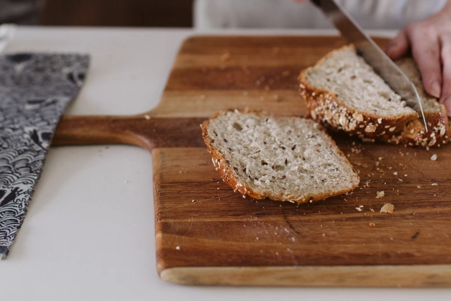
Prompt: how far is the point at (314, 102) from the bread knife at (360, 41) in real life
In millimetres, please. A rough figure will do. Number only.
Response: 83

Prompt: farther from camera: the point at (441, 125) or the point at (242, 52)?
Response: point at (242, 52)

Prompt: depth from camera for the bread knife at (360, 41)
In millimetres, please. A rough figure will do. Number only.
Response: 722

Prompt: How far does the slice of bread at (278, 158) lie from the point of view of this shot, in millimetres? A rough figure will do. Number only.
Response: 631

